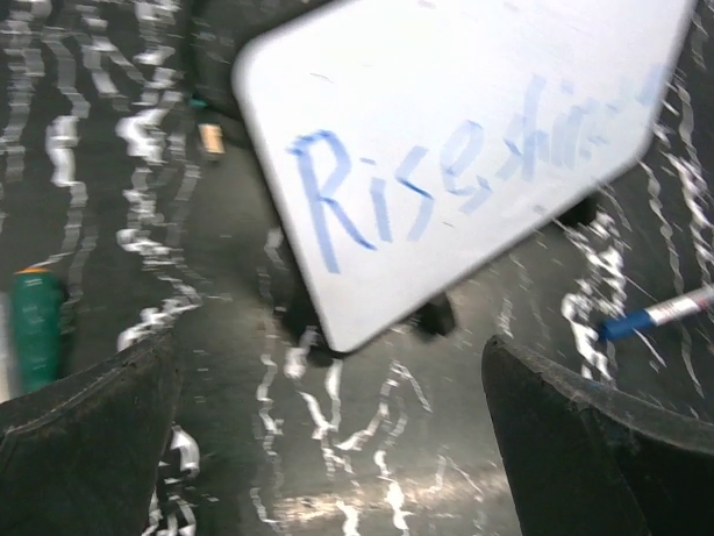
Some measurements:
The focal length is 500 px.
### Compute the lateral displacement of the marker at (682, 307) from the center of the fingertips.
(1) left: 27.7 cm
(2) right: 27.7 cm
2

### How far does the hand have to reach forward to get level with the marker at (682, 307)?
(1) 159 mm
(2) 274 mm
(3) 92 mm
1

